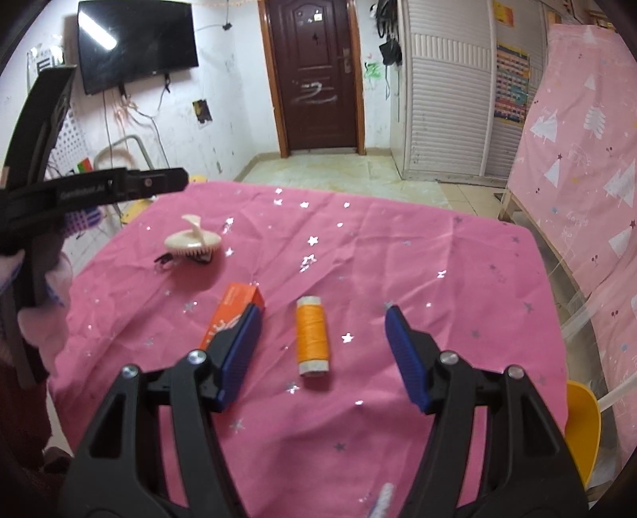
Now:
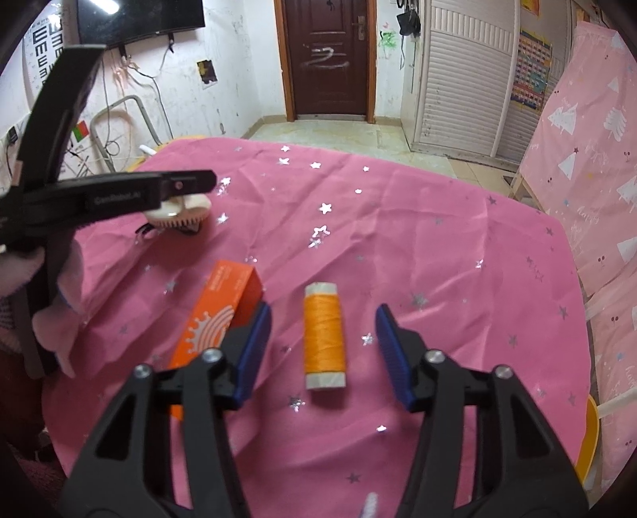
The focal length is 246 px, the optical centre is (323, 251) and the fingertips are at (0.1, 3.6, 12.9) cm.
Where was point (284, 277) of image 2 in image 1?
[281, 295]
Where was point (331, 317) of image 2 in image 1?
[317, 320]
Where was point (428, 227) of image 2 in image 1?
[398, 248]
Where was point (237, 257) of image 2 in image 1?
[243, 282]
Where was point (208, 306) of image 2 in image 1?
[222, 316]
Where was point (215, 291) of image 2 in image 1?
[228, 305]
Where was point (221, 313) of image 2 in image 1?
[232, 321]
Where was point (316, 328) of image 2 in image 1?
[305, 328]
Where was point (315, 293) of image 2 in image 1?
[304, 304]
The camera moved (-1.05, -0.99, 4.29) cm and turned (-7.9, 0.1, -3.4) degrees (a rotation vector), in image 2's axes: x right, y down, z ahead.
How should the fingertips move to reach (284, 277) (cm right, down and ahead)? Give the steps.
Same point in image 1: (281, 295)
Lens distortion: small
Corrected for the turn = (281, 295) rotated by (7.9, -0.1, 3.4) degrees = (280, 258)
Shift in y = 258 - 277 = -19 px
Pixels from centre = 258 - 251 = 7 px
Depth = (focal length × move down - pixels from centre × move ahead) / shift = (246 × (-0.99) - 7 × 4.29) / (-19) = (-243.54 - 30.03) / (-19) = -273.57 / (-19) = 14.4 cm
Right of the camera = (x - centre x) × depth / focal length = (284 - 323) × 14.4 / 246 = -2.3 cm
Down from the camera = (y - centre y) × depth / focal length = (277 - 251) × 14.4 / 246 = 1.5 cm
From the fingertips = (right, down, depth) - fingertips = (-2.3, 1.5, 14.4) - (0.1, 3.6, 12.9) = (-2.4, -2.1, 1.5) cm
Between the fingers? no
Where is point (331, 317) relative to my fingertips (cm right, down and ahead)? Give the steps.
Same point in image 1: (317, 320)
Lens distortion: small
Corrected for the turn = (317, 320) rotated by (7.9, -0.1, 3.4) degrees = (314, 284)
Shift in y = 284 - 317 = -33 px
Pixels from centre = 284 - 251 = 33 px
Depth = (focal length × move down - pixels from centre × move ahead) / shift = (246 × (-0.99) - 33 × 4.29) / (-33) = (-243.54 - 141.57) / (-33) = -385.11 / (-33) = 11.7 cm
Right of the camera = (x - centre x) × depth / focal length = (331 - 323) × 11.7 / 246 = 0.4 cm
Down from the camera = (y - centre y) × depth / focal length = (317 - 251) × 11.7 / 246 = 3.1 cm
From the fingertips = (right, down, depth) - fingertips = (0.4, 3.1, 11.7) - (0.1, 3.6, 12.9) = (0.3, -0.5, -1.2) cm
Between the fingers? yes
